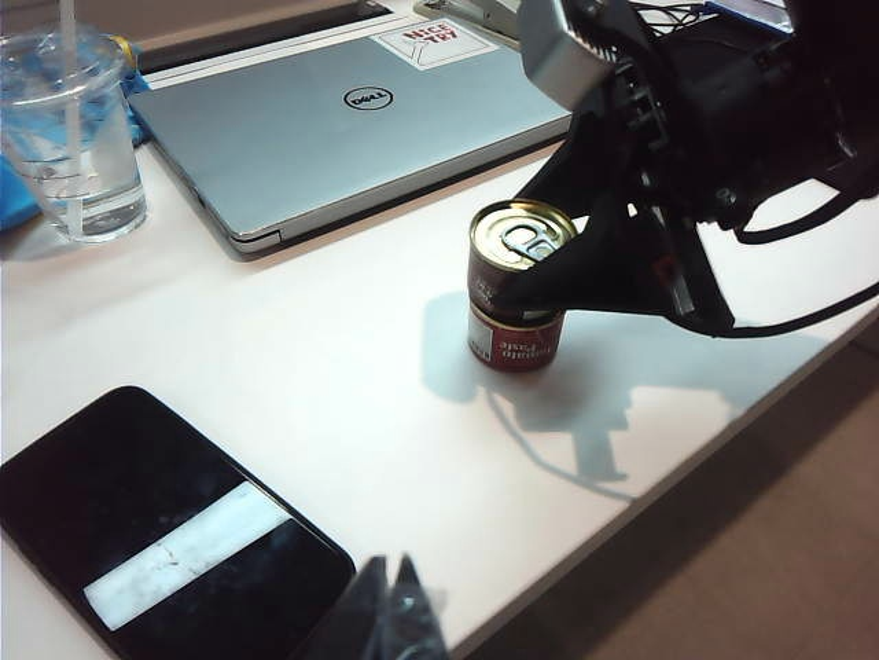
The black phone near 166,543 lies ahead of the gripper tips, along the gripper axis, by 12.2 centimeters.
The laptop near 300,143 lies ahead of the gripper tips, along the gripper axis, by 40.9 centimeters.
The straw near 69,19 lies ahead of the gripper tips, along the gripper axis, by 33.8 centimeters.
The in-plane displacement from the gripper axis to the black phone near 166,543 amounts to 11.1 centimeters to the left and 12.6 centimeters down.
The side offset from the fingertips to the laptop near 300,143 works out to 10.7 centimeters to the left.
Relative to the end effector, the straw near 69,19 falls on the left.
